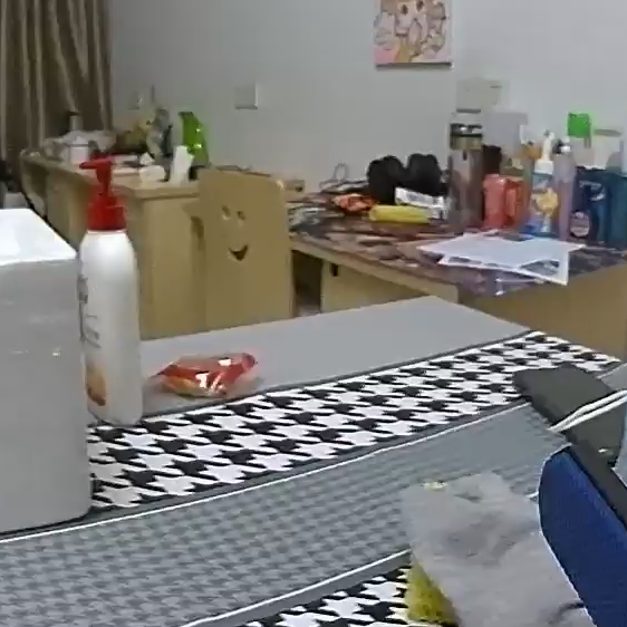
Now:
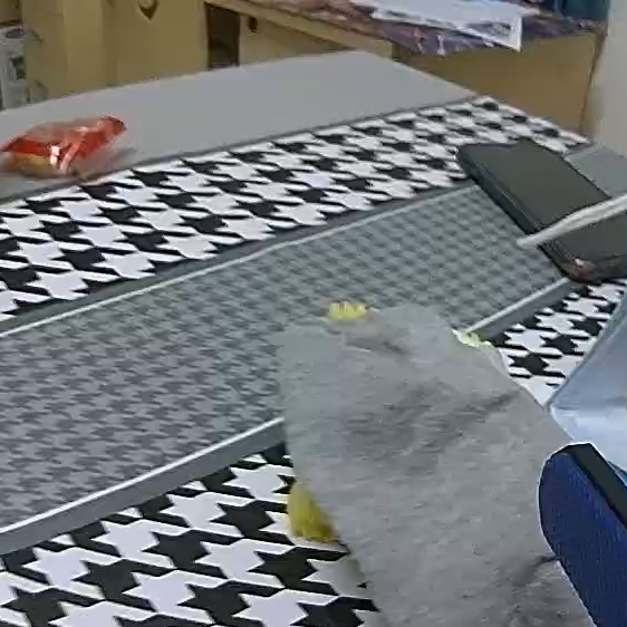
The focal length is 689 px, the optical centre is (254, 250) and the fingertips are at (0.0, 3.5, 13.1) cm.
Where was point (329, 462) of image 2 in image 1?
[435, 558]
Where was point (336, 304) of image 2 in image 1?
[428, 483]
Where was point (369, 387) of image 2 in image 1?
[459, 516]
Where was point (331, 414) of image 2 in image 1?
[436, 531]
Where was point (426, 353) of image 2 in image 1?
[494, 498]
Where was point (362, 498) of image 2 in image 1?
[454, 575]
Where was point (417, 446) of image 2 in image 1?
[488, 549]
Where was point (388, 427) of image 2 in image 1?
[470, 538]
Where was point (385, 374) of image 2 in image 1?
[468, 509]
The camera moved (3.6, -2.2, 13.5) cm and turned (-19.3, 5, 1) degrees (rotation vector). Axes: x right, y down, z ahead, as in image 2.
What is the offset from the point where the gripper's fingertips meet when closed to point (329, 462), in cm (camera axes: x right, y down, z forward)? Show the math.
Match in image 1: (435, 558)
Lens distortion: too large to triangulate
Depth by eye ≈ 17.7 cm
Right of the camera ≈ 2.0 cm
Down from the camera ≈ 5.7 cm
From the fingertips = (right, down, depth) - fingertips = (2.0, 5.7, 17.7) - (0.0, 3.5, 13.1) = (2.0, 2.2, 4.6) cm
Is that point where the fingertips would close? no
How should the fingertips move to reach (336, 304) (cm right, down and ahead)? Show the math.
Match in image 1: (428, 483)
Lens distortion: too large to triangulate
Depth by eye ≈ 29.6 cm
Right of the camera = (x - centre x) × depth / focal length = (336 - 254) × 29.6 / 689 = 3.5 cm
Down from the camera = (y - centre y) × depth / focal length = (304 - 250) × 29.6 / 689 = 2.3 cm
From the fingertips = (right, down, depth) - fingertips = (3.5, 2.3, 29.6) - (0.0, 3.5, 13.1) = (3.5, -1.2, 16.5) cm
Is that point where the fingertips would close? no
